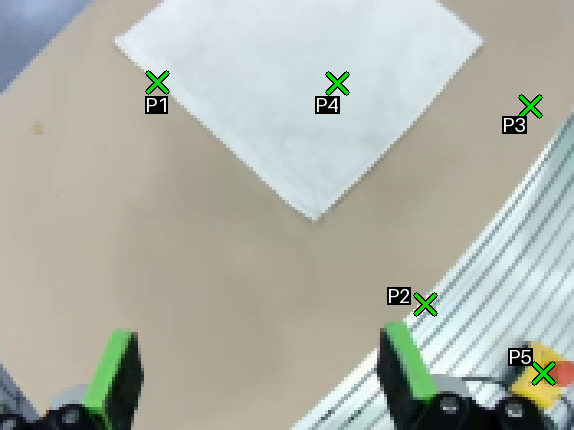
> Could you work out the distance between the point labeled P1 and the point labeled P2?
Just about 47.8cm.
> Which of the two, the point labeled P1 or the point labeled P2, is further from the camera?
The point labeled P2 is the more distant one.
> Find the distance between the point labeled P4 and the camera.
49.9cm or so.
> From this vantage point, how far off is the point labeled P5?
The camera is 50.9cm from the point labeled P5.
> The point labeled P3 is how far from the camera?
Looks like 48.9cm.
